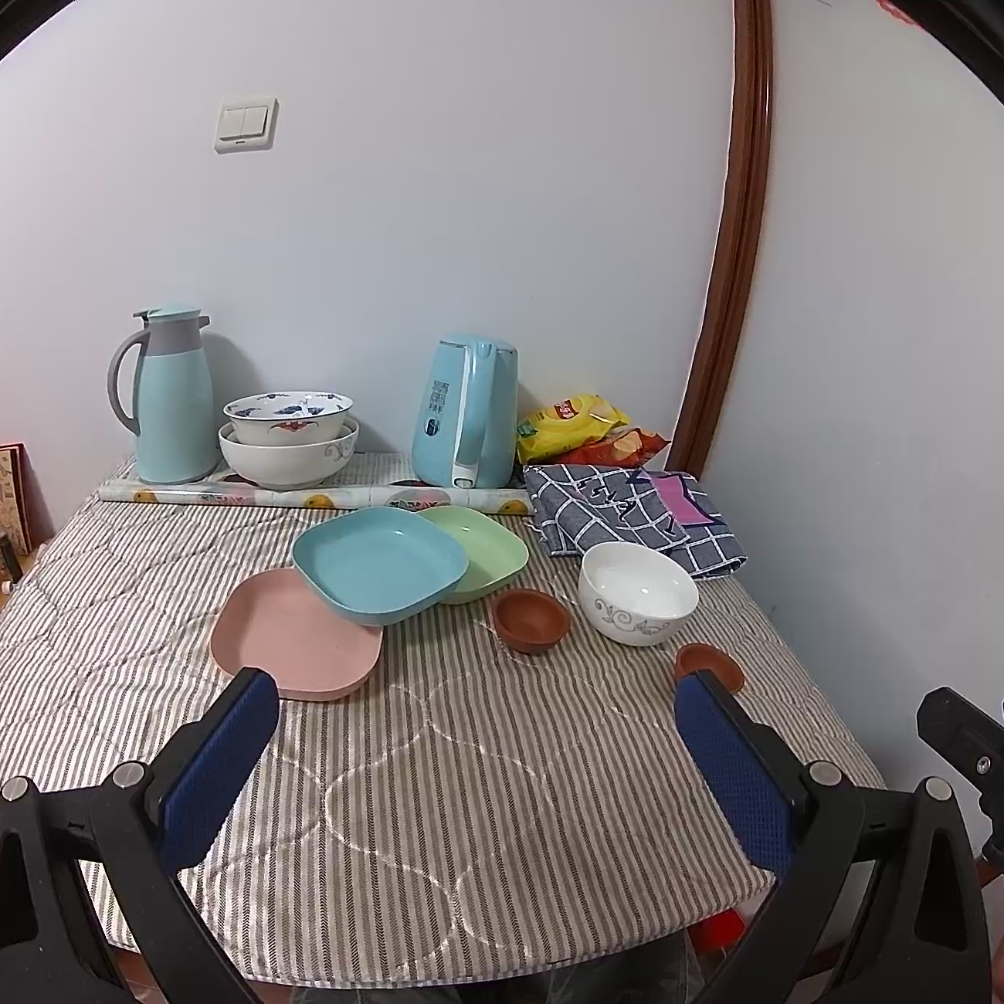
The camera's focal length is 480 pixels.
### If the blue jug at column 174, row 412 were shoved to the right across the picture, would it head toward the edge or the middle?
the middle

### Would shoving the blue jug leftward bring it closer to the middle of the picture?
no

